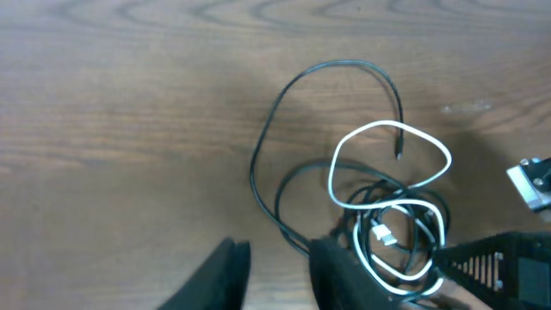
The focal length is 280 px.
What depth does the camera see pixel (76, 218) at?
Answer:
29.5 cm
What depth does the camera see pixel (516, 89) at?
Answer:
43.7 cm
What depth does the camera see pixel (298, 213) at?
Answer:
32.2 cm
What depth does the camera see pixel (293, 268) at?
Answer:
29.8 cm
What depth does the camera see pixel (142, 182) at?
Answer:
31.8 cm
